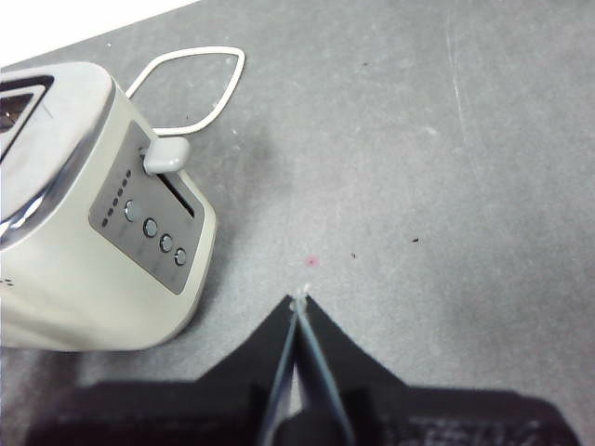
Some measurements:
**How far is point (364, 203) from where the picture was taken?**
37.8 centimetres

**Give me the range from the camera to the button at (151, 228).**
28.7 centimetres

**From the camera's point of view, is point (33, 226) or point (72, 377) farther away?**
Point (72, 377)

